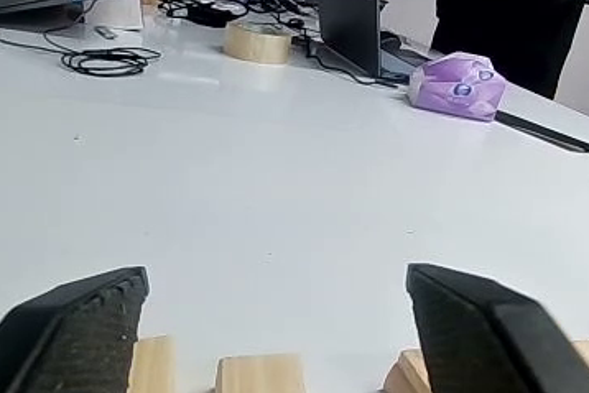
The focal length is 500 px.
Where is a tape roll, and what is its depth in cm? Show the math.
Location: (257, 41)
Endpoints: (224, 40), (290, 46)
Size in pixels = sqrt((290 - 224)^2 + (46 - 40)^2) = 66 px
Actual size: about 10.8 cm
Distance from the camera = focal length * actual size / size in pixels = 500 * 10.8 / 66 = 81.8 cm
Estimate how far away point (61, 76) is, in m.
0.557
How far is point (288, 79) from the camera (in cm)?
75.4
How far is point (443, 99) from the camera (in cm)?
71.1
